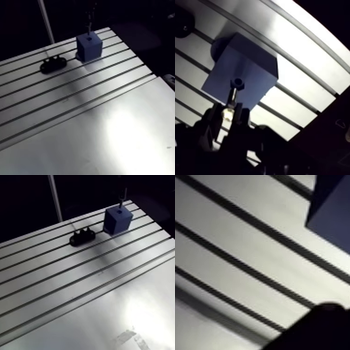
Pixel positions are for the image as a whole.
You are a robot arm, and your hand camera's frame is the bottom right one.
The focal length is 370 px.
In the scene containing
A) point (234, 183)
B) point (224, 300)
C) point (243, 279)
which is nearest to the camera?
point (234, 183)

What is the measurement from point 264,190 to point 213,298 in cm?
14.2

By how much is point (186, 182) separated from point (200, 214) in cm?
3.2

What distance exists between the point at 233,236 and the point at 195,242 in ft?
0.13

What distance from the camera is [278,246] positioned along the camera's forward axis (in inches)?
13.04

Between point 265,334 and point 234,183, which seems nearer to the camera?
point 234,183

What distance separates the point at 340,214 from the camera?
0.22 metres

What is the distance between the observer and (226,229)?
13.08 inches

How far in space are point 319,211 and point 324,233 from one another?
1.6 cm

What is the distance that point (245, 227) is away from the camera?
1.070ft

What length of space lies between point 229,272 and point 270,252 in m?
0.05

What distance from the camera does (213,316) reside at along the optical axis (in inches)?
15.69

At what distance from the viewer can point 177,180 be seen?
313mm

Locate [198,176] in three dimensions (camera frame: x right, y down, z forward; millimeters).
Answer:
(-55, -71, 306)

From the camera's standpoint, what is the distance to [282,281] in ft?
1.16

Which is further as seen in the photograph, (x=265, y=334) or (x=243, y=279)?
(x=265, y=334)

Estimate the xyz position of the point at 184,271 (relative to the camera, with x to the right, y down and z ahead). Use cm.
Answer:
(-8.2, 1.0, 38.3)

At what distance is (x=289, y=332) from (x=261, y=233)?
0.21 m

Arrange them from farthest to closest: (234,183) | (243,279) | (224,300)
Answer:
(224,300), (243,279), (234,183)

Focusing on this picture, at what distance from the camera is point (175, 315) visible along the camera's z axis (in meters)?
0.41

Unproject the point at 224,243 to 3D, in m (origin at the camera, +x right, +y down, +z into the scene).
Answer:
(-0.035, -0.017, 0.342)

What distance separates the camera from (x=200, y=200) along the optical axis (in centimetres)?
32.0
